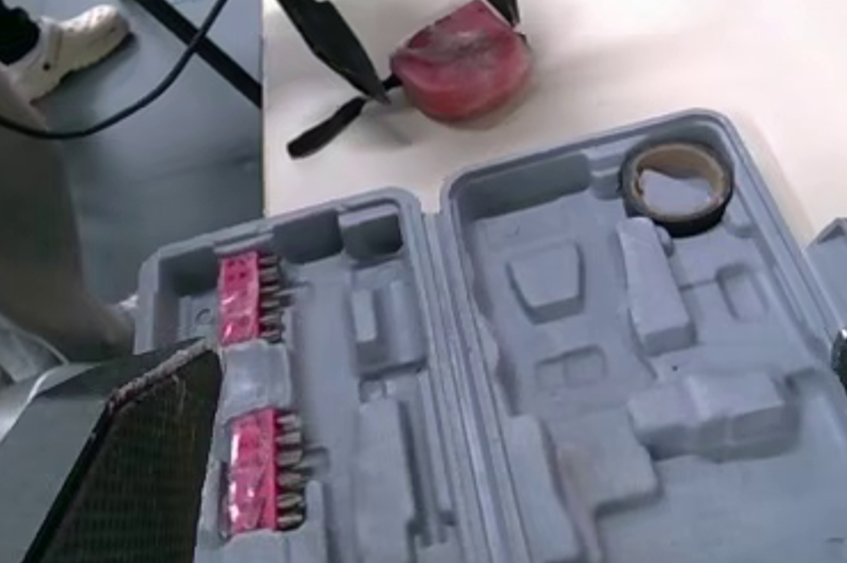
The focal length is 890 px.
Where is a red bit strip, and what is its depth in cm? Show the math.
Pixel: (262, 479)
Edge pixels: (227, 472), (298, 472)
Size in pixels = 298 − 227 = 71 px
Actual size ≈ 2.4 cm
Depth = focal length × actual size ÷ size in pixels = 890 × 2.4 ÷ 71 = 30.1 cm
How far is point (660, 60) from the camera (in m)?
0.42
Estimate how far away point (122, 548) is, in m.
0.07
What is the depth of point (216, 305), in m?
0.37
